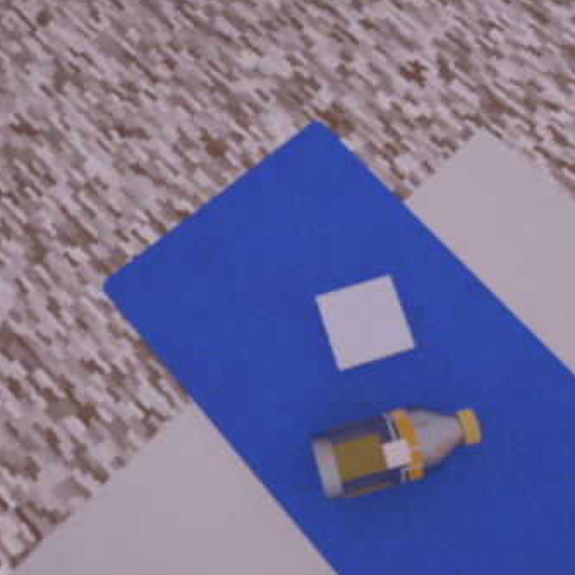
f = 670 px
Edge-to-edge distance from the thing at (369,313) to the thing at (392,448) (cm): 5.7 cm
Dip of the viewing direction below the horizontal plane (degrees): 71 deg
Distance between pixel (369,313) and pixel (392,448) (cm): 14.6 cm
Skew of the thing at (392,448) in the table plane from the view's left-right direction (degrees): 14 deg
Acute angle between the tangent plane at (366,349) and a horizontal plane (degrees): 1 deg
